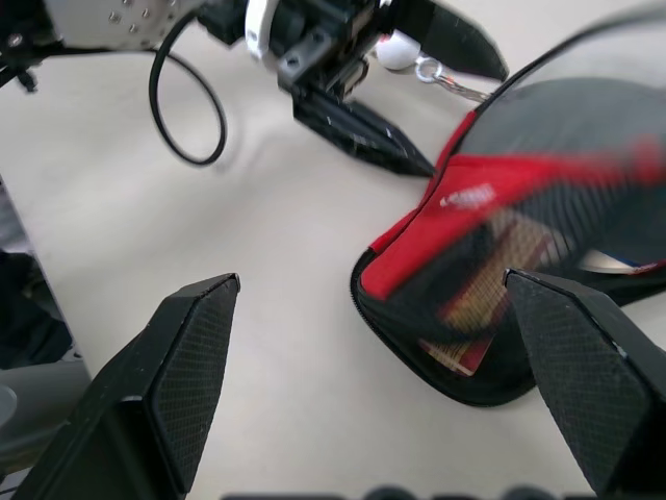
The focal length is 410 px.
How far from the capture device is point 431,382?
0.712ft

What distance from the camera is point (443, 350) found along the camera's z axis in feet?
0.689

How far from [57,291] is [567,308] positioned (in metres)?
0.317

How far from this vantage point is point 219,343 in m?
0.089

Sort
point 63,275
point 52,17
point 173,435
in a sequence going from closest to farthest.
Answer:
point 173,435 < point 52,17 < point 63,275

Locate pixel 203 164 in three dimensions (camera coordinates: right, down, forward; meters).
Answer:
(-0.098, -0.067, 0.321)

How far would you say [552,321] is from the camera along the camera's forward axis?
84 mm

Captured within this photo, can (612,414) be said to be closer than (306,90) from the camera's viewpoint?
Yes

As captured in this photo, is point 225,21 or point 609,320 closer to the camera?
point 609,320

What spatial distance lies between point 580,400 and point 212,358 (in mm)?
70

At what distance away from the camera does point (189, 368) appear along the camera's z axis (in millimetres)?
71

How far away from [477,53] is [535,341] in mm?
201

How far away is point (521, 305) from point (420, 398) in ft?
0.450

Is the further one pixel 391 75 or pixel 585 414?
pixel 391 75

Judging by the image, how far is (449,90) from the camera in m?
0.321

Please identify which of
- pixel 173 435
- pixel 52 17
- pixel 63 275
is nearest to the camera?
pixel 173 435

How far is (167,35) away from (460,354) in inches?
10.13

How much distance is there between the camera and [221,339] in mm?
90

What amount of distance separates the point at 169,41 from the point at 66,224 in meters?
0.165

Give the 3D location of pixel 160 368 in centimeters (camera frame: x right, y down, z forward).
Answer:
(-2.6, 1.8, 6.3)

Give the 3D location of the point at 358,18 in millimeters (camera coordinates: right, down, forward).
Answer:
(16, -123, 216)

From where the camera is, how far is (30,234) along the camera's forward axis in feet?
1.039

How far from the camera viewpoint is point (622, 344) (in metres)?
0.066
